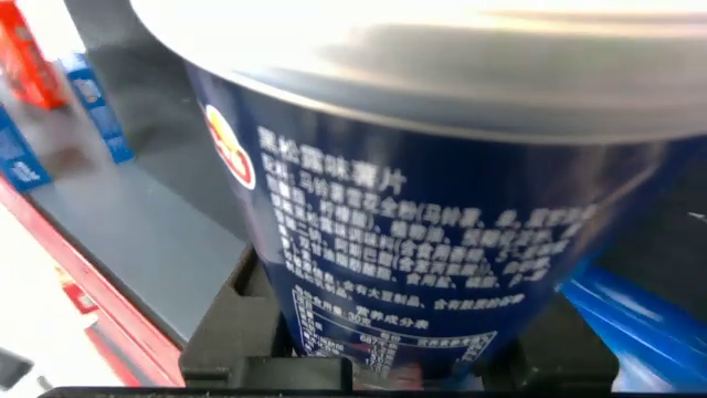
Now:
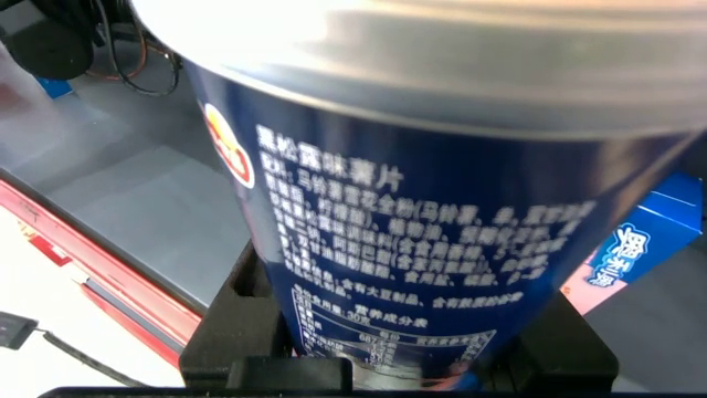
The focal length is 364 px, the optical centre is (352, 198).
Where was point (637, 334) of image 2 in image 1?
out of view
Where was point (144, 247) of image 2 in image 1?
[181, 318]
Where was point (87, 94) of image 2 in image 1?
[147, 162]
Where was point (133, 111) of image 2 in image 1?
[185, 182]
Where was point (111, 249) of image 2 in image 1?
[149, 316]
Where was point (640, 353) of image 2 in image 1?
out of view
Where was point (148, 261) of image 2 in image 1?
[184, 333]
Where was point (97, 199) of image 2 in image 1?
[144, 265]
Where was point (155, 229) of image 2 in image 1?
[193, 301]
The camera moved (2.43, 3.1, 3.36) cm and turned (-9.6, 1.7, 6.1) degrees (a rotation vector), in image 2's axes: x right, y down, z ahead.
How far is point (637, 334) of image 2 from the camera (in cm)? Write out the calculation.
In image 1: out of view, so can't triangulate
Estimated depth ~ 27.7 cm
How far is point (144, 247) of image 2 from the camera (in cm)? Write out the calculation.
In image 1: (181, 318)
Lens distortion: small
With the camera's turn undone = (181, 318) rotated by (9.6, -1.7, -6.1) degrees = (186, 272)
Parallax in x = 186 - 144 = 42 px
Pixels from centre = 186 - 352 = -166 px
Depth = (focal length * move right - pixels from centre * move ahead) / parallax = (364 * 2.43 - (-166) * 3.36) / 42 = (884.52 - (-557.76)) / 42 = 1442.28 / 42 = 34.3 cm
